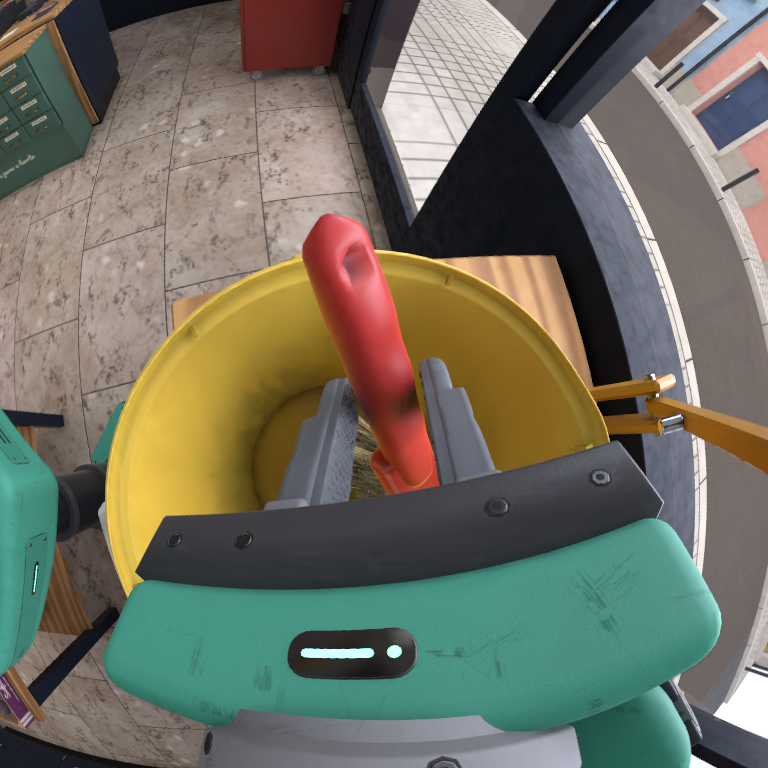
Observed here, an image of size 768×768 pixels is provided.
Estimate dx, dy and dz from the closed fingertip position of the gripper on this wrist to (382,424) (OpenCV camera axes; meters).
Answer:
(-0.002, 0.014, -0.016)

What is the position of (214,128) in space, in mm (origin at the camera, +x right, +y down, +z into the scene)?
(-888, -1338, 1295)

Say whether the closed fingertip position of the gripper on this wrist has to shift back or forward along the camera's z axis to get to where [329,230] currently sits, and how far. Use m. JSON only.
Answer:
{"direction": "back", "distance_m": 0.069}

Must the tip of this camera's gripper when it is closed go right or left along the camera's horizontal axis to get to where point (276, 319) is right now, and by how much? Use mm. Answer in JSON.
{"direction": "left", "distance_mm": 64}

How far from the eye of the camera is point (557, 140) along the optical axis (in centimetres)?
49.7

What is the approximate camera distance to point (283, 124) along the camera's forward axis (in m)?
1.383

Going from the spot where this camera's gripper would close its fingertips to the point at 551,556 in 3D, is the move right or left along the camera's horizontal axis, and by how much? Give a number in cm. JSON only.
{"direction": "right", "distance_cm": 2.4}

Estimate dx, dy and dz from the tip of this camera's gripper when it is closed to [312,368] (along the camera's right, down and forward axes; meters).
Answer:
(-0.070, -0.017, 0.169)

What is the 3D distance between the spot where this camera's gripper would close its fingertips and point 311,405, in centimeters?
26.3

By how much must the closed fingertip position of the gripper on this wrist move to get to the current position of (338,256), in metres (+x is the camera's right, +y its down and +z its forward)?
(-0.014, -0.036, -0.067)

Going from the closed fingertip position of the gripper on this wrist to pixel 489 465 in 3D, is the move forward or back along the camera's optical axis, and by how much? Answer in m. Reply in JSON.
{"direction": "back", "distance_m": 0.070}

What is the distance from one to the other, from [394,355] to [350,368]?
0.052ft

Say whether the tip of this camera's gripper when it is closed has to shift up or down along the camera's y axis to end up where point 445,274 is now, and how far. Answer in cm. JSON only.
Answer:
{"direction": "up", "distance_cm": 6.2}

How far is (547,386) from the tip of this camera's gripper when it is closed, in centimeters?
11.2

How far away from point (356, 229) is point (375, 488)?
0.184 meters

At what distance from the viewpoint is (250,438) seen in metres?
0.350

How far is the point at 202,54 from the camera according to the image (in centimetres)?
132.6

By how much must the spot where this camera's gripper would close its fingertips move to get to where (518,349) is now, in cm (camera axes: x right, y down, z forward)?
(8.1, -2.3, 4.7)

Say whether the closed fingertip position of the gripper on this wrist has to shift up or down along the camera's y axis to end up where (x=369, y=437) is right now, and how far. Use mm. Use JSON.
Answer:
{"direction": "down", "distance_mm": 30}

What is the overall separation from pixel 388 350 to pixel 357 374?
13mm
